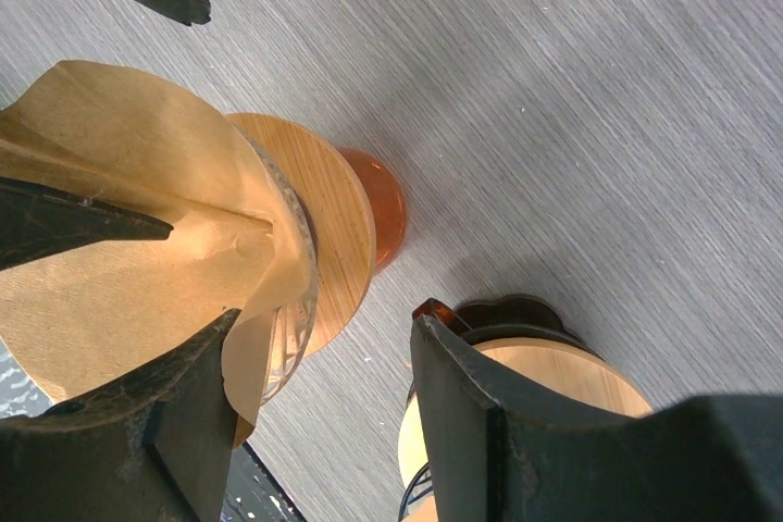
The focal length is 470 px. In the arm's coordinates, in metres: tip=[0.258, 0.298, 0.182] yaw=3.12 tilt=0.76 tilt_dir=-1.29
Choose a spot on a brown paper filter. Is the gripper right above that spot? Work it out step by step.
Brown paper filter: at (108, 135)
Going straight down, the gripper lands at: (350, 304)
Error right in the picture: about -0.046 m
Error up in the picture: about 0.056 m
Picture right, in the arm's axes = (cos(yaw), sin(yaw)) = (cos(3.12), sin(3.12)) = (-1.000, 0.022)
Picture up, in the arm's axes = (-sin(yaw), cos(yaw)) = (-0.022, -1.000)
Move = error right * picture right + error up * picture up = -0.046 * (-1.000, 0.022) + 0.056 * (-0.022, -1.000) = (0.045, -0.057) m
New position = tip + move = (0.258, 0.298) + (0.045, -0.057) = (0.303, 0.241) m
Distance to move = sqrt(0.045^2 + (-0.057)^2) = 0.073 m
Lined up (within 0.02 m)? 0.073 >= 0.02, so no
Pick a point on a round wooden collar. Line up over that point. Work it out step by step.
Round wooden collar: at (315, 169)
Going straight down, the gripper lands at: (350, 304)
Error right in the picture: about -0.012 m
Error up in the picture: about 0.050 m
Picture right, in the arm's axes = (cos(yaw), sin(yaw)) = (cos(3.12), sin(3.12)) = (-1.000, 0.022)
Picture up, in the arm's axes = (-sin(yaw), cos(yaw)) = (-0.022, -1.000)
Move = error right * picture right + error up * picture up = -0.012 * (-1.000, 0.022) + 0.050 * (-0.022, -1.000) = (0.011, -0.050) m
New position = tip + move = (0.258, 0.298) + (0.011, -0.050) = (0.269, 0.248) m
Distance to move = sqrt(0.011^2 + (-0.050)^2) = 0.051 m
Lined up before moving (within 0.02 m)? 0.051 >= 0.02, so no
